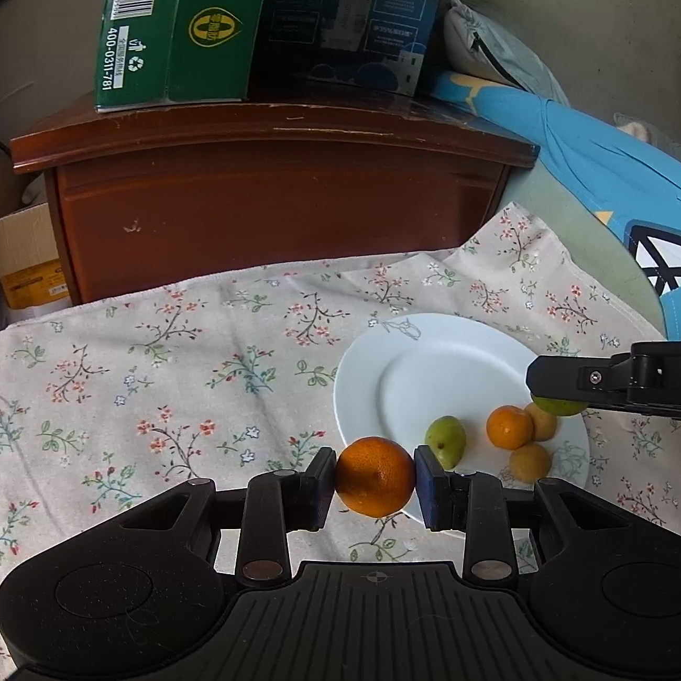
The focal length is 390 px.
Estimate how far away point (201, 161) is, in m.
0.249
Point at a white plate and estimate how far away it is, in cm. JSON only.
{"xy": [450, 367], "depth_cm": 32.1}
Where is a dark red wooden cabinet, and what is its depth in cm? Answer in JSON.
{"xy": [272, 209], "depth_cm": 31.3}
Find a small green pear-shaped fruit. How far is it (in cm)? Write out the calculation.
Pixel: (445, 441)
Edges: (434, 421), (462, 458)
Span in pixels = √((462 - 434)² + (458 - 421)²) = 46 px
True span ≈ 3.0 cm
Distance from the camera = focal length · true span / span in pixels = 390 · 3.0 / 46 = 25.4 cm
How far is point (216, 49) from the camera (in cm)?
18.3
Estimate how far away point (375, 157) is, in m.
0.315
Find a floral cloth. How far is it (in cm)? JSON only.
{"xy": [167, 377], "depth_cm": 25.4}
